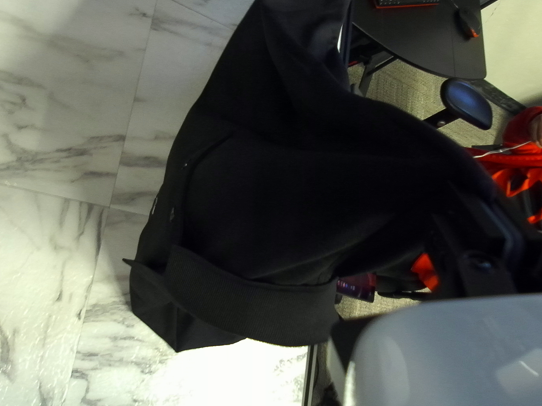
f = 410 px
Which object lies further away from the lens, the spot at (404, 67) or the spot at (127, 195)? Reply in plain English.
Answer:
Of the spot at (404, 67) and the spot at (127, 195), the more remote from the camera is the spot at (404, 67).
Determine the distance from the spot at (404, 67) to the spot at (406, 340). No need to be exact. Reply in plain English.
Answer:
The distance of the spot at (404, 67) from the spot at (406, 340) is about 94 in.
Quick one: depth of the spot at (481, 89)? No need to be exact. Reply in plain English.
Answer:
The camera is separated from the spot at (481, 89) by 97 in.
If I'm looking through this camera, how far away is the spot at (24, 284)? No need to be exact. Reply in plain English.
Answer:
The z-distance from the camera to the spot at (24, 284) is 18 in.
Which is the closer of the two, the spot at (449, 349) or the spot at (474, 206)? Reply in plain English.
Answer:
Between the spot at (449, 349) and the spot at (474, 206), the one that comes first in depth is the spot at (449, 349).
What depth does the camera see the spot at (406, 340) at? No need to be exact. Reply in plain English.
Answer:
From the viewpoint of this photo, the spot at (406, 340) is 3 in away.
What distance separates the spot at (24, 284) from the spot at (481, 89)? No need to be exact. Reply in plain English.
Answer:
The straight-line distance between the spot at (24, 284) and the spot at (481, 89) is 105 in.
